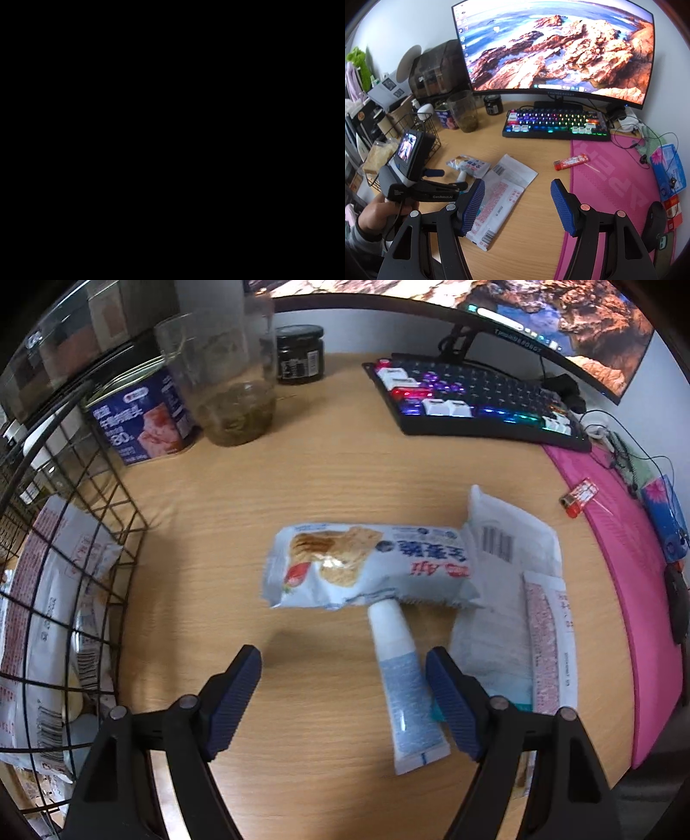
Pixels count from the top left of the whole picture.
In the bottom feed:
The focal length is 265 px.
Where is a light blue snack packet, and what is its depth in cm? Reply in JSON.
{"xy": [366, 564], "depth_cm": 11.6}
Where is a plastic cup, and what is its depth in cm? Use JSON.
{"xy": [229, 380], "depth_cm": 13.2}
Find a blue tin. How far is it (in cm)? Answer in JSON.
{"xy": [143, 423], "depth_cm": 14.5}
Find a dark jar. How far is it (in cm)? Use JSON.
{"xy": [301, 355], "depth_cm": 20.1}
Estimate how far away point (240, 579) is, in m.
0.14
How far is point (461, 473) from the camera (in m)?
0.18
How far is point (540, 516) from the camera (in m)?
0.17
